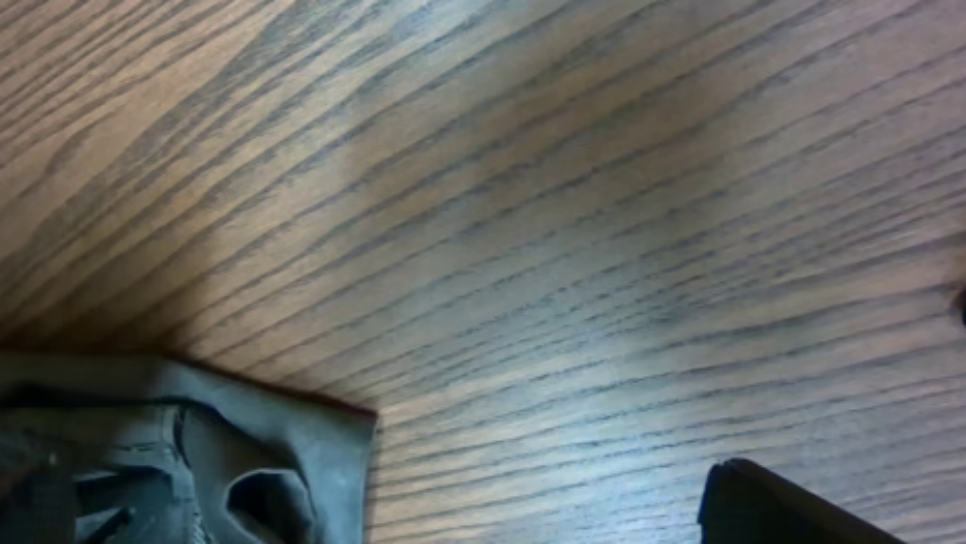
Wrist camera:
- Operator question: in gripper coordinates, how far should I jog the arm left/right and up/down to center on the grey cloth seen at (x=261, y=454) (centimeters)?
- Left by 4.2 centimeters, then down by 8.1 centimeters.
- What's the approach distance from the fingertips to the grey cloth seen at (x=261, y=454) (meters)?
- 0.099 meters.
